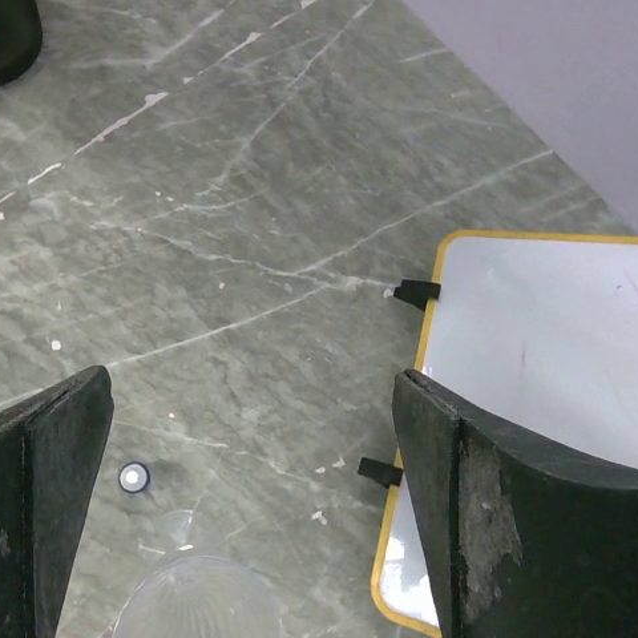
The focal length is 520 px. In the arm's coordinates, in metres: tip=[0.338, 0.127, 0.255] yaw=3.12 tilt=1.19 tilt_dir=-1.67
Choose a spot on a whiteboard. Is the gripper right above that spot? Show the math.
Whiteboard: pixel (556, 331)
Where the gripper would land: (202, 435)
Error right in the image: about 0.244 m
Error up in the image: about 0.072 m
Image right, in the arm's axes = (cos(yaw), sin(yaw)) = (cos(3.12), sin(3.12)) = (-1.000, 0.022)
Image up, in the arm's axes = (-sin(yaw), cos(yaw)) = (-0.022, -1.000)
Move = error right * image right + error up * image up = 0.244 * (-1.000, 0.022) + 0.072 * (-0.022, -1.000) = (-0.246, -0.067) m
Goal = tip + move = (0.338, 0.127) + (-0.246, -0.067) = (0.092, 0.060) m
Length of the move = sqrt((-0.246)^2 + (-0.067)^2) = 0.255 m
Lined up (within 0.02 m)? 0.255 >= 0.02, so no
